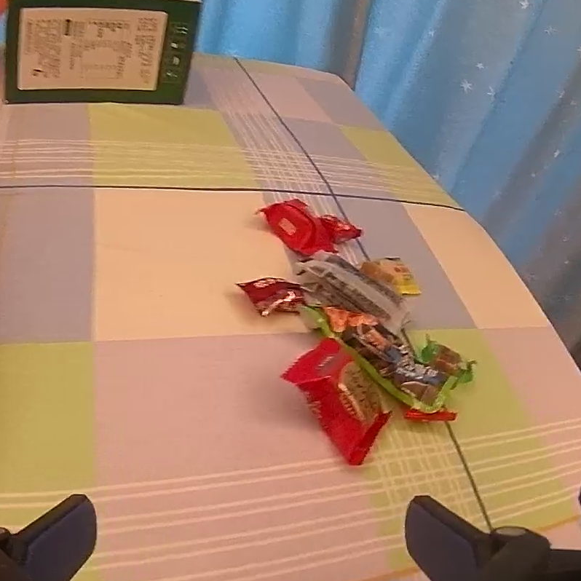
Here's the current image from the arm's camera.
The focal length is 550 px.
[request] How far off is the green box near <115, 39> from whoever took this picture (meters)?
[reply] Approximately 0.476 m.
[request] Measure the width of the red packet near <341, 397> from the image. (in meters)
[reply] Approximately 0.036 m.
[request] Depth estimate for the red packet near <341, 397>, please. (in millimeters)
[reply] Approximately 291 mm.
